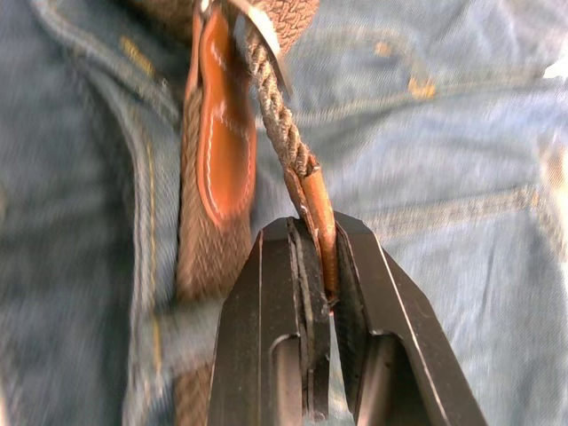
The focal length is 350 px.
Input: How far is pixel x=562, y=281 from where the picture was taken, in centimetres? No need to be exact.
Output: 21 cm
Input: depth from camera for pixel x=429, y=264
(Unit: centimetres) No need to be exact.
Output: 19 cm
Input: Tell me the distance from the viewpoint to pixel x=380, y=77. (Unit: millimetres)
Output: 206 mm
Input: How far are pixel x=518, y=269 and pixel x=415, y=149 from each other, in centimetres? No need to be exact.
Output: 10 cm
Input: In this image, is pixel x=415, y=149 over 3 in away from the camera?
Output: yes
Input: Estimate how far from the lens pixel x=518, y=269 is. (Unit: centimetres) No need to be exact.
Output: 22 cm
